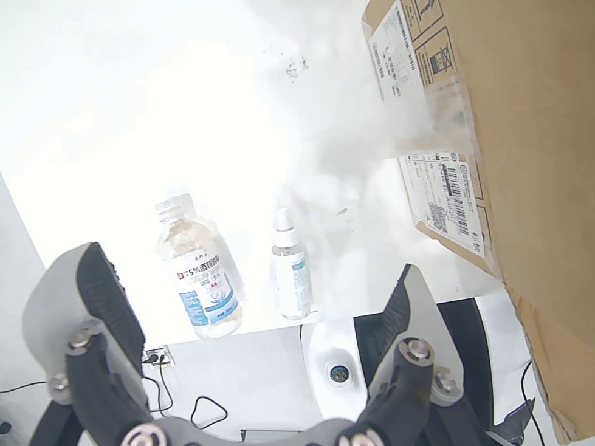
Q1. open gripper how much for the spray bottle located at (290, 279), in centimetres?
A1. It measures about 3.8 cm.

Q2. how long the spray bottle located at (290, 279) is, in centimetres?
A2. Roughly 13.7 cm at its longest.

Q3. How far away does the spray bottle located at (290, 279) sit from the point where this was shot, in centimetres?
A3. The depth is 34.9 cm.

